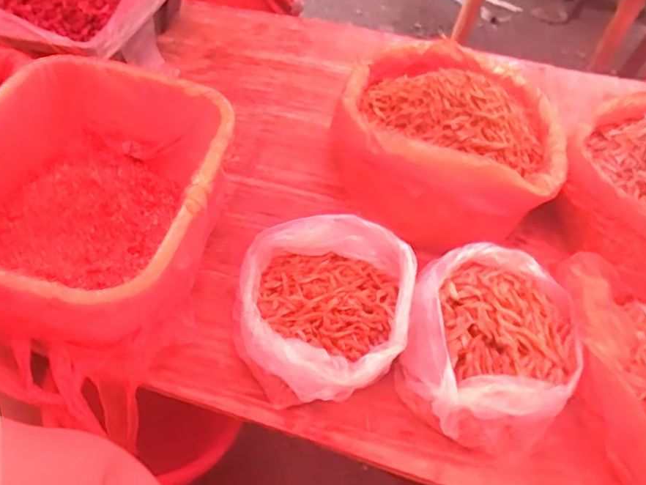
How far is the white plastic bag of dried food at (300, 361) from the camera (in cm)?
64.5
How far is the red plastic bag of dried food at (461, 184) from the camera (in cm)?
81.2
